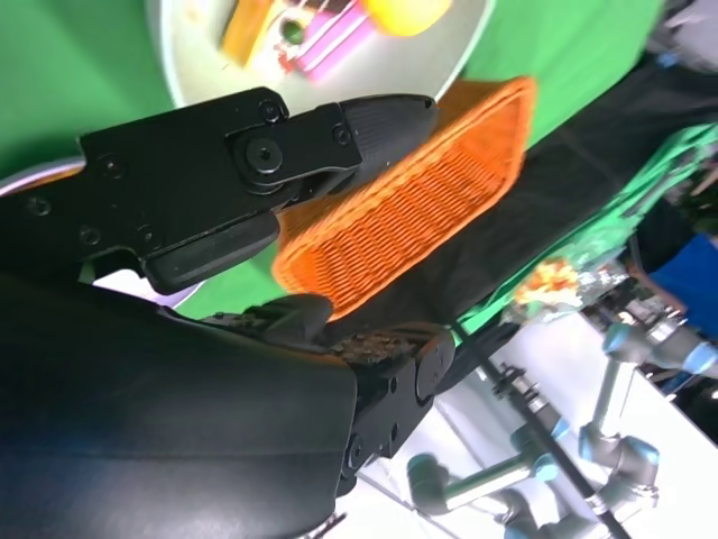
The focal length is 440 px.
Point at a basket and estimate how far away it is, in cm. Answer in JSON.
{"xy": [415, 213], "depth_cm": 51.7}
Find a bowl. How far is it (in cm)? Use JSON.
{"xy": [381, 70], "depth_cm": 33.0}
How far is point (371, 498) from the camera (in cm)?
173.1
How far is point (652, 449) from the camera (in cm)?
140.8
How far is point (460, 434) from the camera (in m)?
1.71
